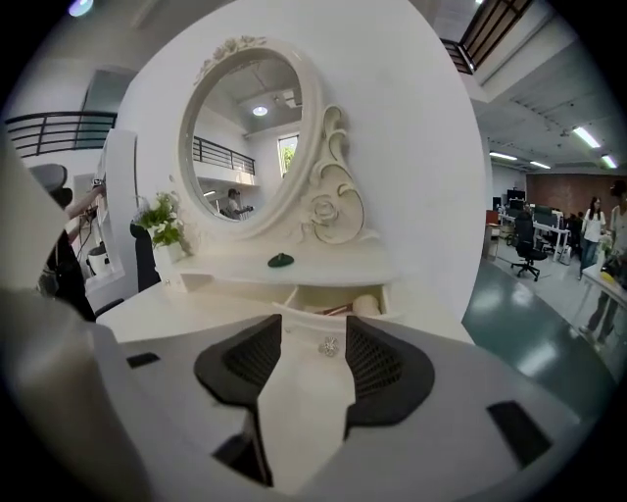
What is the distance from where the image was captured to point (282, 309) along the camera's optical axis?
0.610 feet

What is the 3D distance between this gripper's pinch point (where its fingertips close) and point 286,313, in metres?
0.090

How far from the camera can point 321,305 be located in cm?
26.9

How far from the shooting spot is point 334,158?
0.931 ft

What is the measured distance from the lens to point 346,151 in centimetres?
28.3

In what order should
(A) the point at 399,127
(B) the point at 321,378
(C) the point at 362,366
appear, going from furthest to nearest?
(A) the point at 399,127
(B) the point at 321,378
(C) the point at 362,366

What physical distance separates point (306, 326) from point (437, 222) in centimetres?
36.0

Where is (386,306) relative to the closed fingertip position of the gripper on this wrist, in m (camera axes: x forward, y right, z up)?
(0.073, 0.106, -0.027)

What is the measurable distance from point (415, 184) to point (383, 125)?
150mm

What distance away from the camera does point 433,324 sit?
0.199 metres

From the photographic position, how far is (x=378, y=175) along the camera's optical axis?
0.288 metres

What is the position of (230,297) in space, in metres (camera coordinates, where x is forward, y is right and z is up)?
(0.357, -0.221, -0.137)

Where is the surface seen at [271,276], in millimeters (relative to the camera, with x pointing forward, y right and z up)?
(258, -74, -54)

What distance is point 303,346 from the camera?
0.633ft

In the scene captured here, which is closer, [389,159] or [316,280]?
[316,280]

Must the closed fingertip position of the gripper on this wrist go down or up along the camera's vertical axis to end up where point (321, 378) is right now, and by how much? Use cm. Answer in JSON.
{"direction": "down", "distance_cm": 10.8}

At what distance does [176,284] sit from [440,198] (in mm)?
783

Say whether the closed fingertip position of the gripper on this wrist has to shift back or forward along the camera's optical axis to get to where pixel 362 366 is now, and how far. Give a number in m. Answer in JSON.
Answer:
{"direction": "back", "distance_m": 0.027}

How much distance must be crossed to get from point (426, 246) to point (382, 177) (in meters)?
0.192

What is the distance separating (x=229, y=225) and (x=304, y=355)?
1.242 ft

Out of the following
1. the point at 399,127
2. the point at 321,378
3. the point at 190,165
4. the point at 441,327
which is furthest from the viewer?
the point at 190,165

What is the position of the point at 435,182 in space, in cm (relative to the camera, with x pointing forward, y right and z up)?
(26.6, 28.1, 14.7)

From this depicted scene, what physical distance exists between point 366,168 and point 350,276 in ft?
0.770

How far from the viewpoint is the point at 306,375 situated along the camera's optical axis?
0.152 m

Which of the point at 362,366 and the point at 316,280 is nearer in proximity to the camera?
the point at 362,366

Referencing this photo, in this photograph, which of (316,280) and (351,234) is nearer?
(316,280)

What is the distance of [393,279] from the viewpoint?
0.201 m
